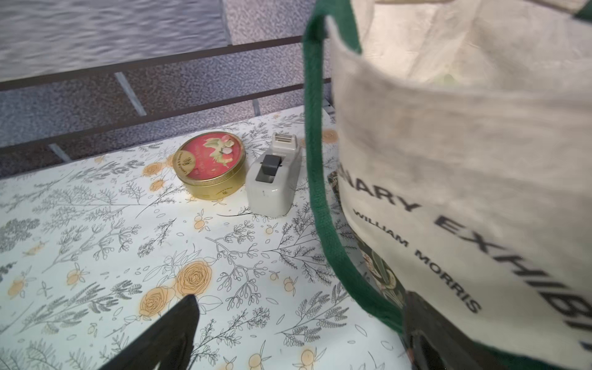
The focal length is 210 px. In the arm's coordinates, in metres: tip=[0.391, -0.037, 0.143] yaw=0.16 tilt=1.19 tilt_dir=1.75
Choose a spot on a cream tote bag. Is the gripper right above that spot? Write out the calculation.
Cream tote bag: pixel (471, 150)
Where the gripper would land: (304, 346)
Offset right in the picture ≈ 0.055 m
Offset up in the picture ≈ 0.025 m
Picture right, in the arm's axes = (cos(yaw), sin(yaw)) = (cos(0.16), sin(0.16)) = (0.987, 0.159)
Picture up, in the arm's axes = (-sin(yaw), cos(yaw)) = (-0.159, 0.987)
Move = offset right × picture right + offset up × picture up = 0.055 × (0.987, 0.159) + 0.025 × (-0.159, 0.987) = (0.050, 0.033) m
Target = tip + move = (0.391, -0.037) + (0.050, 0.033) = (0.441, -0.004) m
Length of the move = √(0.050² + 0.033²) = 0.060 m
Lined up (within 0.02 m)? 0.060 ≥ 0.02, so no
